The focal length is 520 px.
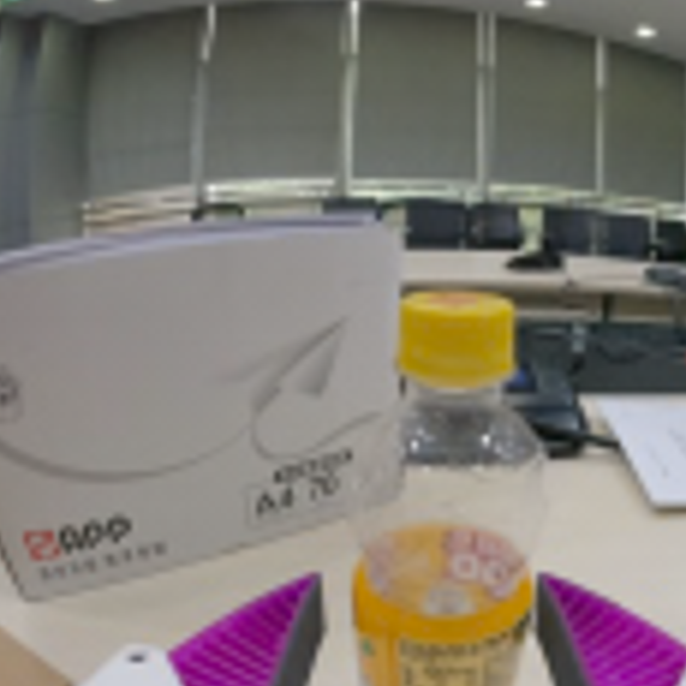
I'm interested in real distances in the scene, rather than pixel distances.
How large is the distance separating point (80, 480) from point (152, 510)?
5.4 centimetres

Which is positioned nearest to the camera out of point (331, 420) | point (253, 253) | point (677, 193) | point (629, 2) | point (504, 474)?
point (504, 474)

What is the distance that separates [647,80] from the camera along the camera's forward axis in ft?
15.704

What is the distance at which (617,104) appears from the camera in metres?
4.877

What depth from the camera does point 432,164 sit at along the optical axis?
16.400 ft

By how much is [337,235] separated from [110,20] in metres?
5.539

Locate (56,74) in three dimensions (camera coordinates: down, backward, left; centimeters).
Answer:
(-253.1, -379.9, 280.3)

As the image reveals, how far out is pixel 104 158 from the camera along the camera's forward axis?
465.4 centimetres

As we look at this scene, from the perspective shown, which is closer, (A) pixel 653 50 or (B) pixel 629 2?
(B) pixel 629 2

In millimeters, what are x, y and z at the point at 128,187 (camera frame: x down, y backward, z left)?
(-1569, -4777, 2204)

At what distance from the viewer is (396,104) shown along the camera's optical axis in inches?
188.58

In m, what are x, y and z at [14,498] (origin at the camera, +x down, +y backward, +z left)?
(0.090, -0.271, 0.215)

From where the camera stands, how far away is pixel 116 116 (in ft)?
14.901

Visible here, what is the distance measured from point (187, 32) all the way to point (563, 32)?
3.929m

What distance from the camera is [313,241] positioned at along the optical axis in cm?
33.0

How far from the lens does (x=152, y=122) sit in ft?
15.133

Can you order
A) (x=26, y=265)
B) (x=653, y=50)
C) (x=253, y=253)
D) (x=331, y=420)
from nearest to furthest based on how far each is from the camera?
(x=26, y=265) → (x=253, y=253) → (x=331, y=420) → (x=653, y=50)

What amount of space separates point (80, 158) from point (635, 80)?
238.32 inches

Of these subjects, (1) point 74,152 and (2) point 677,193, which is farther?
(2) point 677,193

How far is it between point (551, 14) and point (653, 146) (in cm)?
203.7

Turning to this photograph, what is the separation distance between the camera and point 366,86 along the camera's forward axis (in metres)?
4.718

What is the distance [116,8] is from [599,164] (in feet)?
17.622
